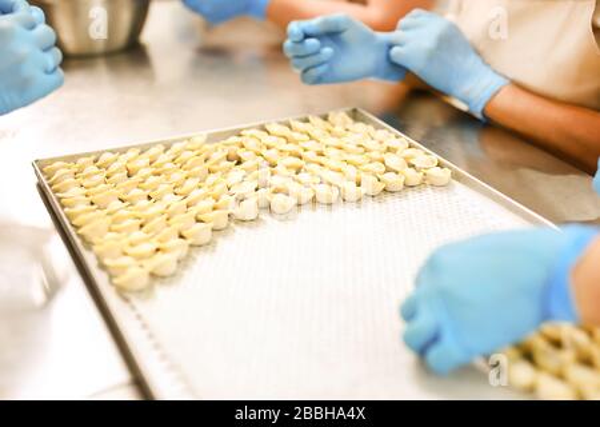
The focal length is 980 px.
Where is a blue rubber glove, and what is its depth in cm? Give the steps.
Pixel: (339, 51)
Endpoints: (286, 42), (406, 71)
Size in the image = sqrt((406 - 286)^2 + (71 - 42)^2) = 123 px
Real size ≈ 15.2 cm
Distance = focal length * real size / size in the image = 980 * 15.2 / 123 = 121.1 cm
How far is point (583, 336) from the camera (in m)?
0.81
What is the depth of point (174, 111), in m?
1.20
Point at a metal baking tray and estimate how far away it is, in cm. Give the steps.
Pixel: (298, 296)
Endpoints: (110, 324), (550, 224)
Size in the image = sqrt((550 - 110)^2 + (324 - 224)^2) = 451 px
Real size ≈ 39.3 cm
Distance = focal length * real size / size in the image = 980 * 39.3 / 451 = 85.4 cm
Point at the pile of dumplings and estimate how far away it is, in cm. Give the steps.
Pixel: (223, 188)
Endpoints: (67, 216), (431, 156)
Size in the image = sqrt((431 - 67)^2 + (216 - 156)^2) = 369 px
Real size ≈ 38.2 cm
Distance = focal length * real size / size in the image = 980 * 38.2 / 369 = 101.5 cm
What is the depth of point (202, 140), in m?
1.08
